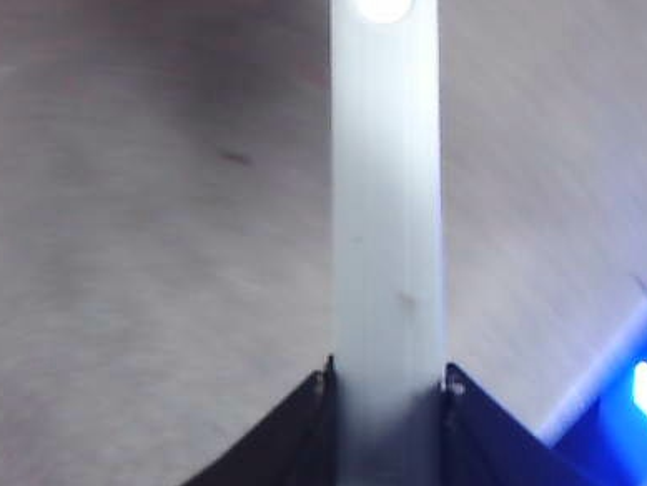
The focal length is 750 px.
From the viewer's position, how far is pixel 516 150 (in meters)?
0.272

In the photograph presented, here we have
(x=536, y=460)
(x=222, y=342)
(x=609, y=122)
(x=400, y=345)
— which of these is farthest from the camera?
(x=222, y=342)

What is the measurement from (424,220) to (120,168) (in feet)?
0.656

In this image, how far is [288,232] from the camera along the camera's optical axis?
0.283m

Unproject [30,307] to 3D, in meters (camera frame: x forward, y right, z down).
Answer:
(0.298, -0.110, 0.024)

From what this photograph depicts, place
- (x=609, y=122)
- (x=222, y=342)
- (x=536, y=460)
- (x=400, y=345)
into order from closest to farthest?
(x=536, y=460) → (x=400, y=345) → (x=609, y=122) → (x=222, y=342)

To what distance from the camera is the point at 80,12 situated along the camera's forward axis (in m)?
0.292

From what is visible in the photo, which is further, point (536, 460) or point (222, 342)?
point (222, 342)

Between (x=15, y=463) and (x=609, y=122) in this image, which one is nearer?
(x=609, y=122)

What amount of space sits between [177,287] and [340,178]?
0.182 meters

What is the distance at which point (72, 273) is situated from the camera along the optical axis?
295mm

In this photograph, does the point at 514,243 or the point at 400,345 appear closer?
the point at 400,345

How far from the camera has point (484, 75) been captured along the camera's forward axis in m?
0.273

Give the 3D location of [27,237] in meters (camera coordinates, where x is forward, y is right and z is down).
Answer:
(0.297, -0.111, -0.002)

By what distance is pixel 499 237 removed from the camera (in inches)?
10.77

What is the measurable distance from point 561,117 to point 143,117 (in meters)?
0.155

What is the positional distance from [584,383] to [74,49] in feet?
0.744

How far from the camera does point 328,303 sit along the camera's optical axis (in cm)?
28.2

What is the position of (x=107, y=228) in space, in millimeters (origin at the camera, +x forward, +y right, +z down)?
(293, -81, -5)

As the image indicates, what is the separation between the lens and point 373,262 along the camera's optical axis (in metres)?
0.115

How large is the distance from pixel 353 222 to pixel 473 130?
0.170 m

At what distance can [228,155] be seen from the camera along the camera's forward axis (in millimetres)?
286

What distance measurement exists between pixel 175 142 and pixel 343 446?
0.194 metres
